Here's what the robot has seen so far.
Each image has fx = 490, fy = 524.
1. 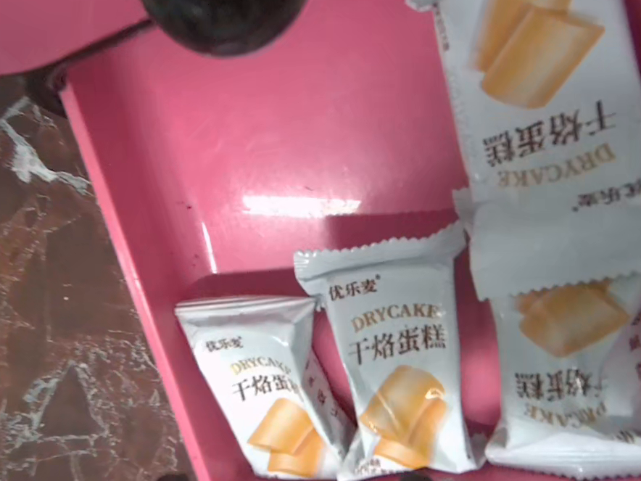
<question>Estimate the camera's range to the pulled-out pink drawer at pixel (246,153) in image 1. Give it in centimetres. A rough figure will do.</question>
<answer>In camera coordinates, the pulled-out pink drawer at pixel (246,153) in image 1 has a depth of 17 cm.</answer>
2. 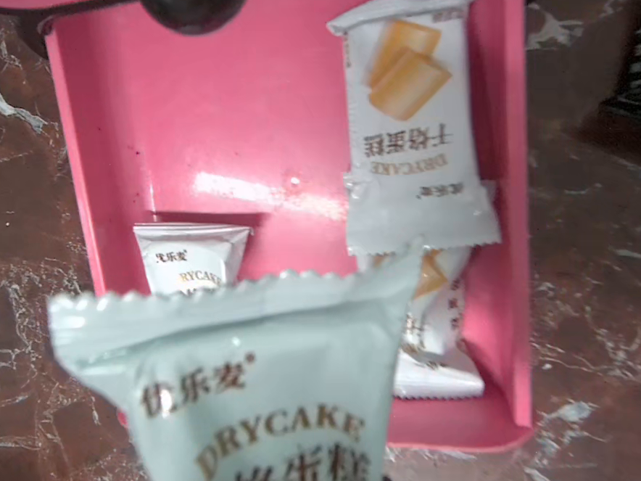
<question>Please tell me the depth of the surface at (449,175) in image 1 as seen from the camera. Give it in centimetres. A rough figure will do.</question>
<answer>The estimated depth of the surface at (449,175) in image 1 from the camera is 16 cm.</answer>
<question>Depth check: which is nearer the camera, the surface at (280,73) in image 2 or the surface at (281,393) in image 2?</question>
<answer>Measured from the camera, the closer of the surface at (280,73) in image 2 and the surface at (281,393) in image 2 is the surface at (281,393) in image 2.</answer>
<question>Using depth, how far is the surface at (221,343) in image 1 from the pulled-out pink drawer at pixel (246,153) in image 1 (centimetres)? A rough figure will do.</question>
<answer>From the surface at (221,343) in image 1 to the pulled-out pink drawer at pixel (246,153) in image 1 it is 6 cm.</answer>
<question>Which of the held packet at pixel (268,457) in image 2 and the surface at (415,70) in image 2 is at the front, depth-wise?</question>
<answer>Of the held packet at pixel (268,457) in image 2 and the surface at (415,70) in image 2, the lower depth value goes to the held packet at pixel (268,457) in image 2.</answer>
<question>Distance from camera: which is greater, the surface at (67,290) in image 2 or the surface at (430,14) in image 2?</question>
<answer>Out of the surface at (67,290) in image 2 and the surface at (430,14) in image 2, the one further from the camera is the surface at (67,290) in image 2.</answer>
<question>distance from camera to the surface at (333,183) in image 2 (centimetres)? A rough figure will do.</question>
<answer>In camera coordinates, the surface at (333,183) in image 2 has a depth of 21 cm.</answer>
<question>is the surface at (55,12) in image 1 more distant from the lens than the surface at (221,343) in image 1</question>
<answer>no</answer>
